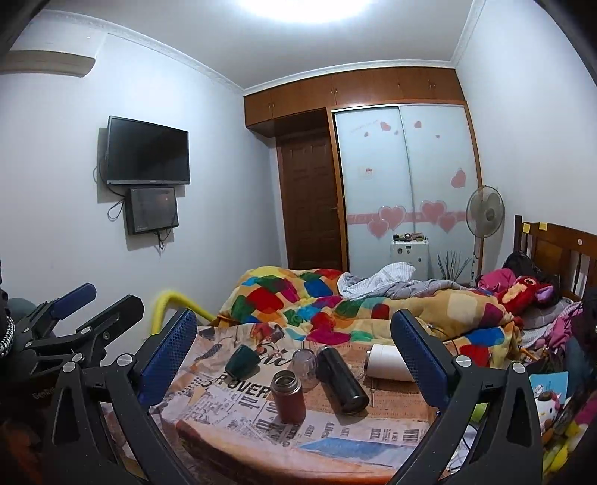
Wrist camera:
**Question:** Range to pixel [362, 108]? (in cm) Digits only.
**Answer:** 200.6

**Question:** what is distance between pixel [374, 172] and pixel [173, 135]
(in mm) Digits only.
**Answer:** 1837

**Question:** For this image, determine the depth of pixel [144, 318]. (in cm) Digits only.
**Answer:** 122.2

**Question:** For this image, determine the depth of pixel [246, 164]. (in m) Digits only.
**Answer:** 2.508

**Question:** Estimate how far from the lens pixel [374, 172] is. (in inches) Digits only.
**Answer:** 83.1

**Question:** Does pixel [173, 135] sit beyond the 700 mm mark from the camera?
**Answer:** Yes

